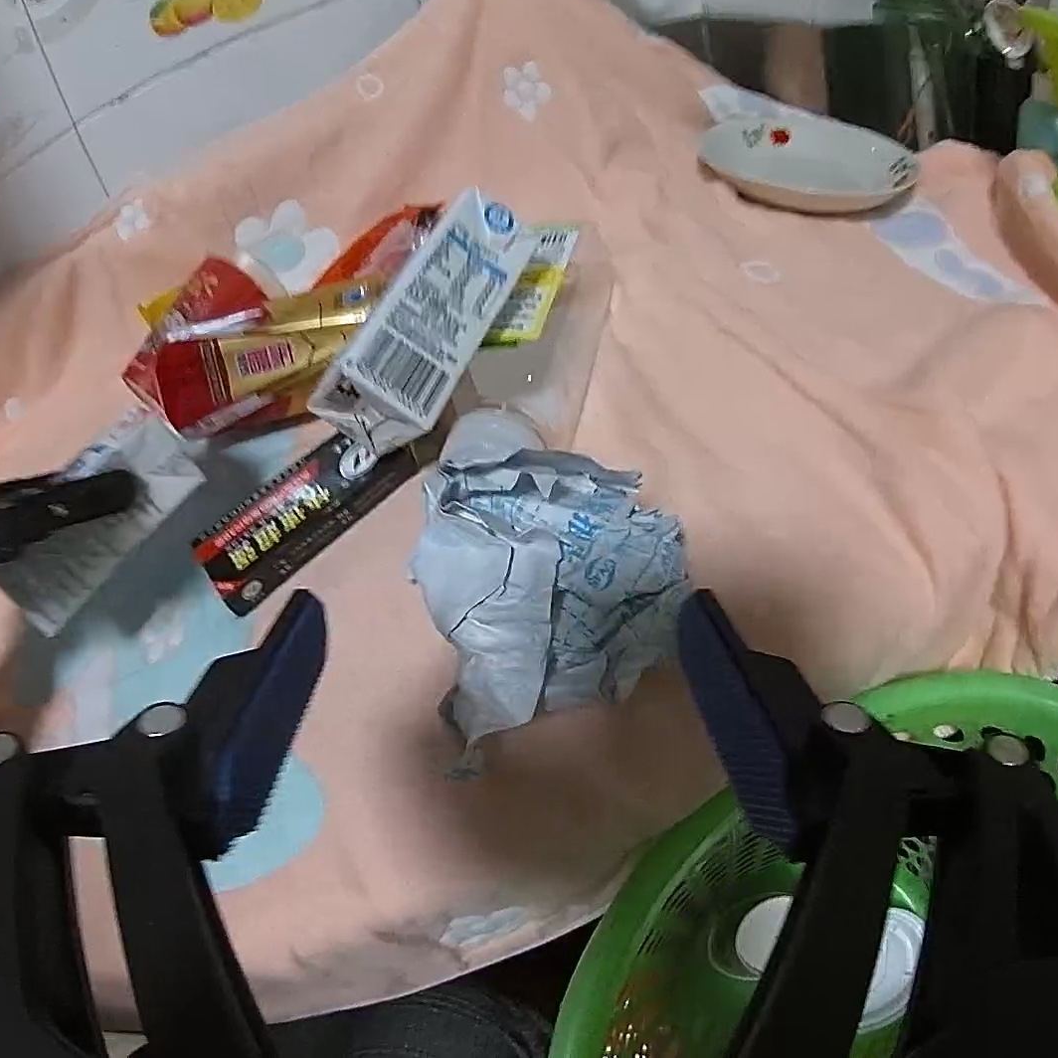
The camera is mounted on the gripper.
If this photo were flipped left to right, would the black packet at pixel (x=299, y=521) appear to the left or right of the crumpled silver-blue wrapper at pixel (x=549, y=561)? Answer: right
For someone standing in front of the camera and facing it, is the white dish at pixel (x=807, y=163) to their right or left? Answer: left
If this image had been mistakenly mirrored left-to-right, on which side of the black packet at pixel (x=299, y=521) would the crumpled silver-blue wrapper at pixel (x=549, y=561) appear, left or right? Answer: left
Moving straight at a fixed speed, which of the black packet at pixel (x=299, y=521) or the crumpled silver-blue wrapper at pixel (x=549, y=561) would take the camera more seconds to touch? Answer: the black packet
